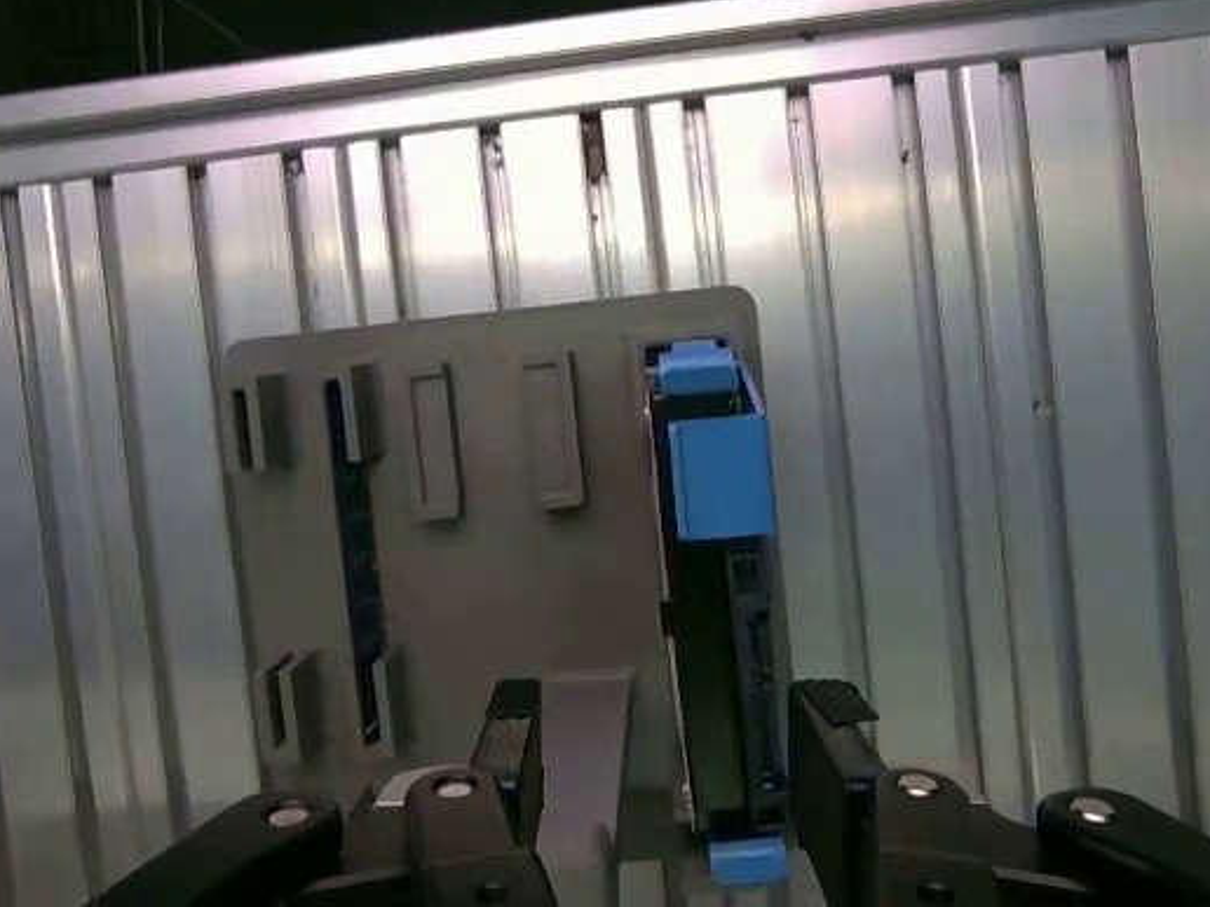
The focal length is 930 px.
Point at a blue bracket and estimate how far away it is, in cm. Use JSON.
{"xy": [753, 861], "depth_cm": 19.6}
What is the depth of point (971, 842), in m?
0.10
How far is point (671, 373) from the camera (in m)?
0.20
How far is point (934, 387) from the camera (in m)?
0.36
